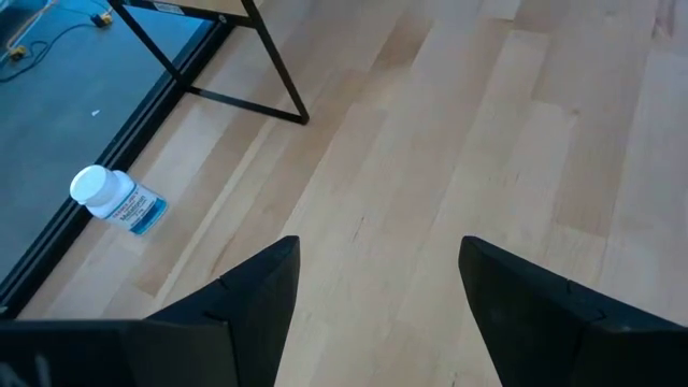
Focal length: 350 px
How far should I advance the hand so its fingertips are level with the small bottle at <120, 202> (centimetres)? 23.4
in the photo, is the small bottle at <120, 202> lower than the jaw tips no
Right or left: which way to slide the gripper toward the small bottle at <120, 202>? left
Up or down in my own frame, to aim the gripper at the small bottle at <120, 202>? down
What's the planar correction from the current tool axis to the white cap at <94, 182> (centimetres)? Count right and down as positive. (-25.9, 4.6)
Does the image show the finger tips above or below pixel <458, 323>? above
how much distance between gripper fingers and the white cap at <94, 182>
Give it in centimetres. 34.6
